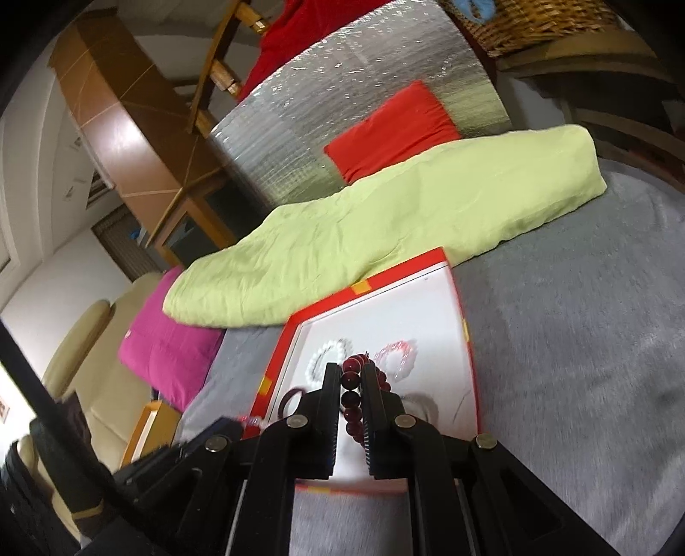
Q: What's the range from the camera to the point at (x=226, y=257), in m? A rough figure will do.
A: About 0.57 m.
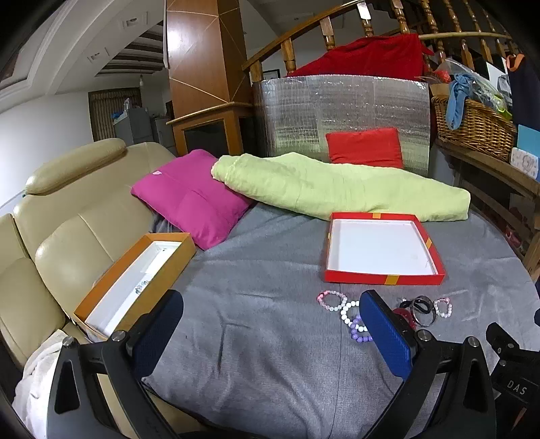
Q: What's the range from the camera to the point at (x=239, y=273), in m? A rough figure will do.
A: About 0.46 m.
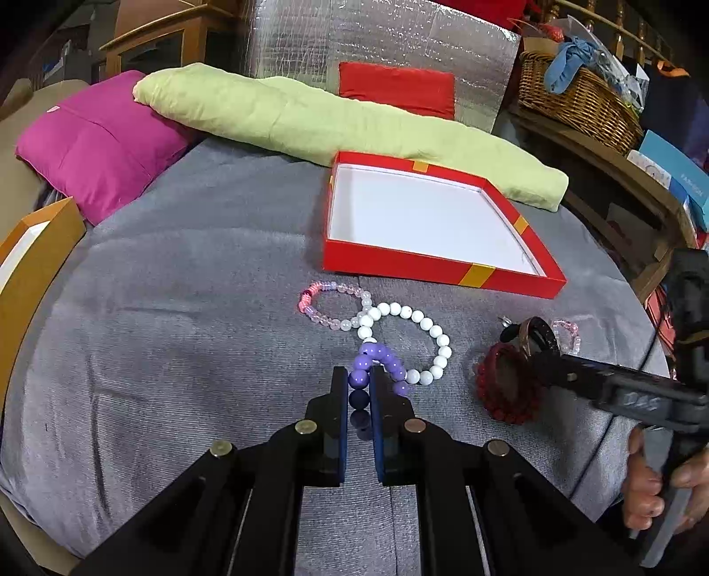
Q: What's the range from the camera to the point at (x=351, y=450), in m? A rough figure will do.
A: About 0.14 m.
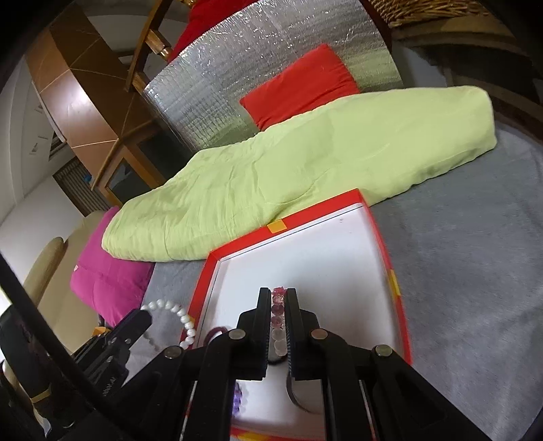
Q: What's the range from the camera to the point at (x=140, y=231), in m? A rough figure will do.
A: About 0.38 m.
